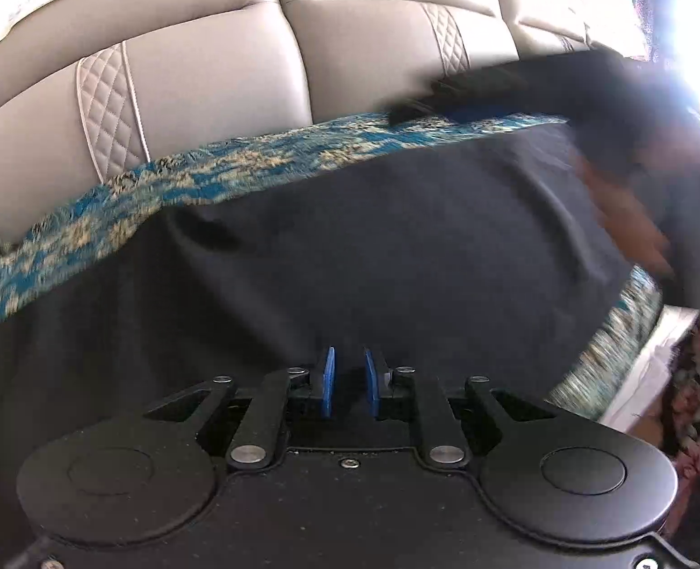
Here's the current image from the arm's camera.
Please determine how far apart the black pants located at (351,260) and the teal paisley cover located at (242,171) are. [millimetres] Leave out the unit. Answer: 189
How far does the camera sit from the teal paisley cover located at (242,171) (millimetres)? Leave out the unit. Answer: 324
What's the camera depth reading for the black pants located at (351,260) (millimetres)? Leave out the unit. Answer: 211
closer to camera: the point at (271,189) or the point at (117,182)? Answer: point at (271,189)
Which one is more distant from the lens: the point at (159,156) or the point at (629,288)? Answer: point at (159,156)
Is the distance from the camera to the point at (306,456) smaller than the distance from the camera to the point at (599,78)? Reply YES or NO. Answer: YES
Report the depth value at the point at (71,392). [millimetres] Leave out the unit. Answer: 137
